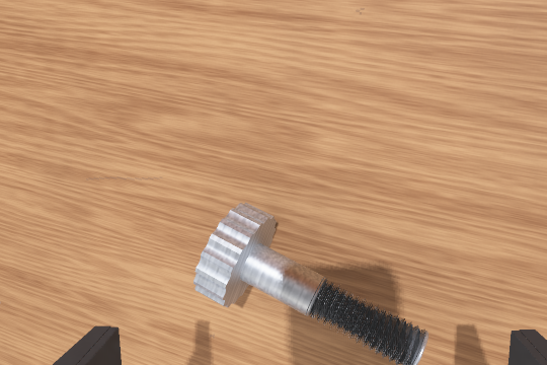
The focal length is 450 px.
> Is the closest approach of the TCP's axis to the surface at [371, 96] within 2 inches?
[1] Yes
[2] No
2
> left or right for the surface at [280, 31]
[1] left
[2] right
1
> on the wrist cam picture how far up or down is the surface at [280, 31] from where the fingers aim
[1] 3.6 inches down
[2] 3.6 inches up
2
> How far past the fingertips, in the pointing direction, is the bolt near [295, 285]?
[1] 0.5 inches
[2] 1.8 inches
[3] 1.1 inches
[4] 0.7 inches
2
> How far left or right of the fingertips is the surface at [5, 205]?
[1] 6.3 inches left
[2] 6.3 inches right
1
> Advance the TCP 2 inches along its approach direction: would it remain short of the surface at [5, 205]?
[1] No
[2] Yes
2
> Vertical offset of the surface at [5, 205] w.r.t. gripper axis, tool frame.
0.5 inches up
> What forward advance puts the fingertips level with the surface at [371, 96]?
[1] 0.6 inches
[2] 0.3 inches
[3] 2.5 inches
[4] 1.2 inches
3
